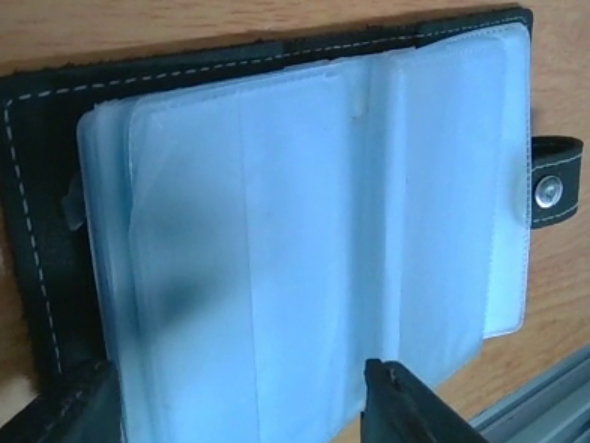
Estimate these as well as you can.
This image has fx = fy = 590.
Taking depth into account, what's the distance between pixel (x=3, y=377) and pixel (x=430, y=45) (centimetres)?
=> 11.3
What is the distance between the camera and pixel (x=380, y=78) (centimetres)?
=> 12.8
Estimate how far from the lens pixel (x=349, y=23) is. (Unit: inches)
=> 5.2
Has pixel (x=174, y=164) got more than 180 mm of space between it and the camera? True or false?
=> False.
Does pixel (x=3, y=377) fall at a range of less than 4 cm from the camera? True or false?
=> False.
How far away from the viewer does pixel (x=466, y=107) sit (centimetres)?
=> 15.0
